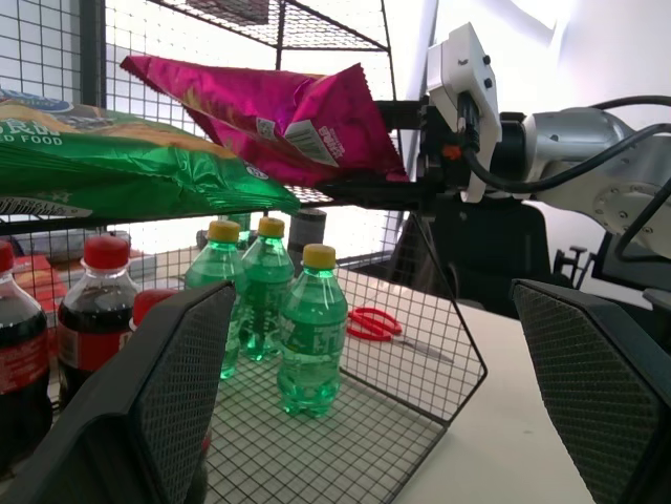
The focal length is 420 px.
The range from the camera to pixel (602,416) is 7.0 cm.
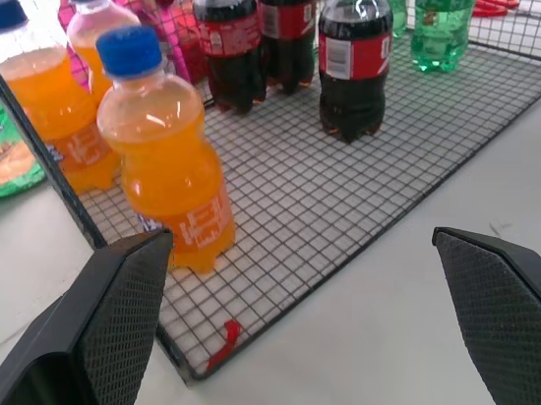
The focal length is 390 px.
The range from the camera to pixel (158,84) is 19.6 cm.
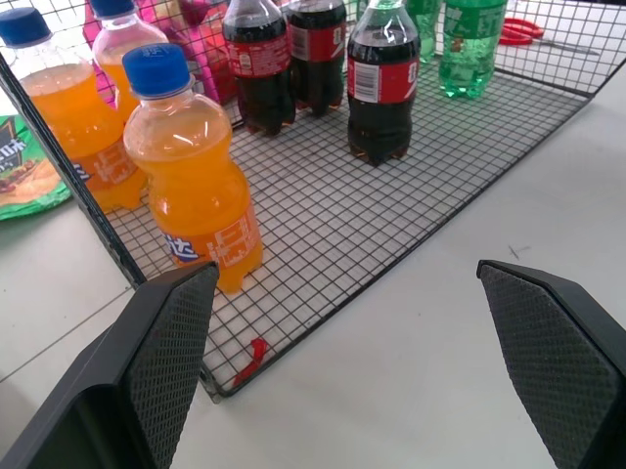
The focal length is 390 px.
The range from the camera to pixel (159,368) is 6.9 cm.
